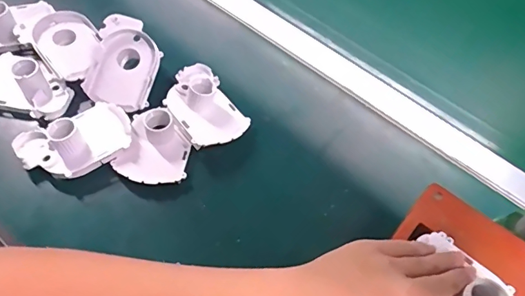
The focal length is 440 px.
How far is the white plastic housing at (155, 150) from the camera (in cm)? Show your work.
Edge pixels: (110, 162), (187, 162)
Physical size ≈ 7.4 cm
Size in the image = 187 - 110 = 77 px
Distance from the camera = focal length × physical size / size in the image = 440 × 7.4 / 77 = 42.3 cm
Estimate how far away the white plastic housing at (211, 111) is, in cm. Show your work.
Edge pixels: (179, 70), (233, 140)
Physical size ≈ 9.0 cm
Size in the image = √((233 - 179)² + (140 - 70)²) = 88 px
Distance from the camera = focal length × physical size / size in the image = 440 × 9.0 / 88 = 45.0 cm
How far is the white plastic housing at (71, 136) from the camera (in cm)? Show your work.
Edge pixels: (22, 165), (131, 122)
Physical size ≈ 11.0 cm
Size in the image = √((131 - 22)² + (165 - 122)²) = 117 px
Distance from the camera = focal length × physical size / size in the image = 440 × 11.0 / 117 = 41.4 cm
